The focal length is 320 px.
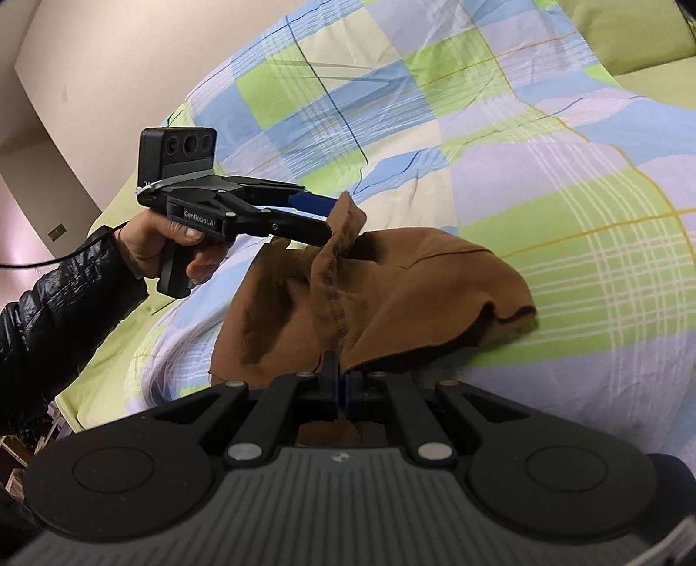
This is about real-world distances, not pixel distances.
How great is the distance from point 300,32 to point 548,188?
623 mm

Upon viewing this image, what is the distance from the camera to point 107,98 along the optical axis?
1003mm

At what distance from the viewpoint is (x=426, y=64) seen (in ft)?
1.688

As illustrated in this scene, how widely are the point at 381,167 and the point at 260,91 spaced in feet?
1.162

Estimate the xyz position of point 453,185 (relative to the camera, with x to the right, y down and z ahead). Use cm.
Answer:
(12.1, -10.6, 32.8)

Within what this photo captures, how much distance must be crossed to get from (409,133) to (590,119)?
0.390m

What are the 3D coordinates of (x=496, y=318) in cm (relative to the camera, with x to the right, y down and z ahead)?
(7.5, 1.7, 14.4)

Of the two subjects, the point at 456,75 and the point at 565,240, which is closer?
the point at 565,240

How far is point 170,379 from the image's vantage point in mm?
355

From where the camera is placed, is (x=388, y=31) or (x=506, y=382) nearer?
(x=506, y=382)

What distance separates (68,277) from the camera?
0.868 ft

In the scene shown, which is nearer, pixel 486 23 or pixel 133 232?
pixel 133 232

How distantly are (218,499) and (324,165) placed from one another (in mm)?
714

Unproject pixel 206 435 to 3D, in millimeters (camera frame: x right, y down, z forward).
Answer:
(-29, 33, 60)

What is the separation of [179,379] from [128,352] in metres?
0.831

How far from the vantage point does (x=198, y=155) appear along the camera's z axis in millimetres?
281

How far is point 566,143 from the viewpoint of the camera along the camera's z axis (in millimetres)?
246

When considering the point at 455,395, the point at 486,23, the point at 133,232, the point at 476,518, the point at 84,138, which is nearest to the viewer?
the point at 476,518

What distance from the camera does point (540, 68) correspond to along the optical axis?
1.400 ft

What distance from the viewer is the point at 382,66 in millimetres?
540

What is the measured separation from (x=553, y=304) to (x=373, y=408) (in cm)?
13.1

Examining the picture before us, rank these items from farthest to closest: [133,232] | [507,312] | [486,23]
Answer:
[486,23] → [133,232] → [507,312]

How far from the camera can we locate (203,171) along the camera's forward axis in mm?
294
